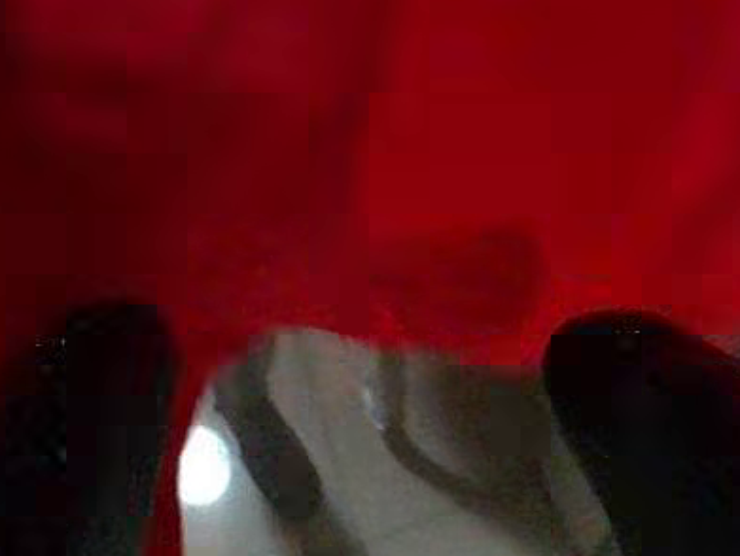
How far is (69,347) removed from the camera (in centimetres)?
8.0

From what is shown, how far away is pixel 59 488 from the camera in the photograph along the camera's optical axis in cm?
6.0

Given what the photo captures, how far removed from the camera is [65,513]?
0.192 feet

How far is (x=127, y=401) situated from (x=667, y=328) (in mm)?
60

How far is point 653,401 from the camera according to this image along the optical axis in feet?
0.27

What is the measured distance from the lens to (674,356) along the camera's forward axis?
8.4 cm

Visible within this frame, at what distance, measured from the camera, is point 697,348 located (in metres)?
0.08

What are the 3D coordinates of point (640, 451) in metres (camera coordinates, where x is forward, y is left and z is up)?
(0.082, -0.028, -0.018)

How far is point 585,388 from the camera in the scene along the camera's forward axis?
94 mm

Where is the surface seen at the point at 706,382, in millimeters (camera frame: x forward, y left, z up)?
(78, -33, -10)

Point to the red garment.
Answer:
(328, 80)

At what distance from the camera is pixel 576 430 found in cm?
9.7
